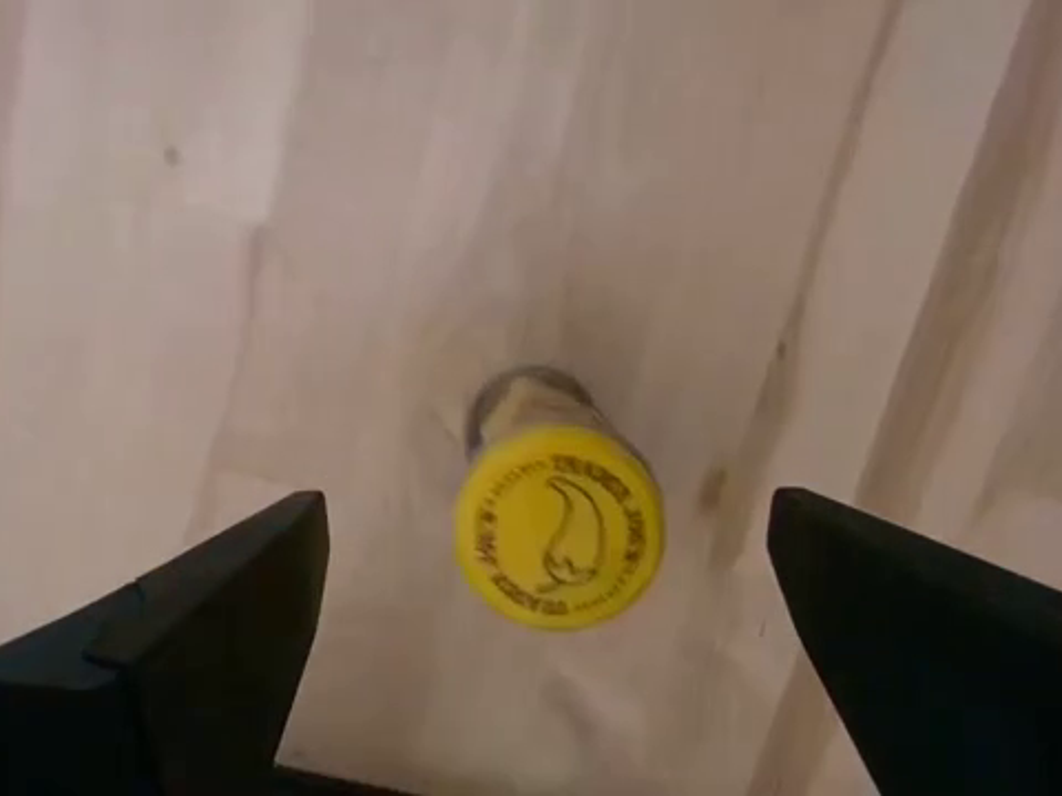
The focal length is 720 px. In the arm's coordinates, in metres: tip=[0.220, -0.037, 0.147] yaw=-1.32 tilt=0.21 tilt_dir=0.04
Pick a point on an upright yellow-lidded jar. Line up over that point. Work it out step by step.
Upright yellow-lidded jar: at (560, 531)
Where the gripper would land: (512, 460)
Gap right in the picture ≈ 0.010 m
Gap up in the picture ≈ -0.016 m
Picture right, in the arm's axes = (cos(yaw), sin(yaw)) = (cos(-1.32), sin(-1.32)) = (0.248, -0.969)
Picture up, in the arm's axes = (-sin(yaw), cos(yaw)) = (0.969, 0.248)
Move = gap right × picture right + gap up × picture up = 0.010 × (0.248, -0.969) + (-0.016) × (0.969, 0.248) = (-0.013, -0.014) m
New position = tip + move = (0.220, -0.037) + (-0.013, -0.014) = (0.207, -0.051) m
Distance to move = √((-0.013)² + (-0.014)²) = 0.019 m
Lined up before moving (within 0.02 m)? 0.019 < 0.02, so yes
